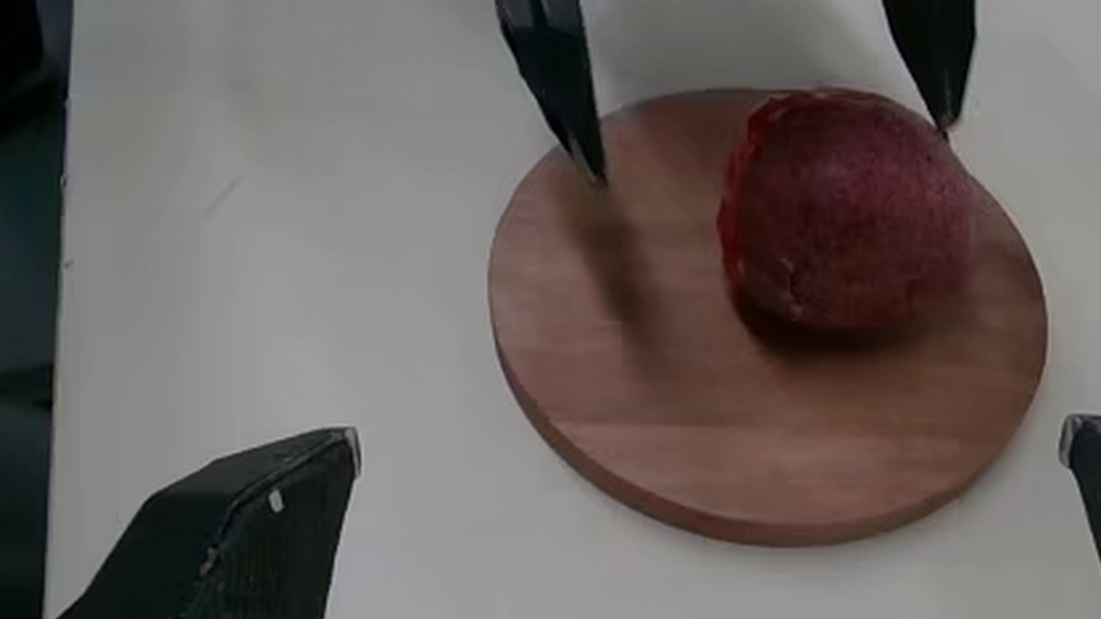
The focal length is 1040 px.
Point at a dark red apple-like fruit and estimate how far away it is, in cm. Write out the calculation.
Location: (846, 204)
Endpoints: (724, 204), (971, 218)
Size in pixels = √((971 − 724)² + (218 − 204)²) = 247 px
Actual size ≈ 5.4 cm
Depth = focal length × actual size / size in pixels = 1040 × 5.4 / 247 = 22.7 cm
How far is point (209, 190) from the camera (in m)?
0.285
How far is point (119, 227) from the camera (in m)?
0.276
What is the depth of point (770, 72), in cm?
31.9
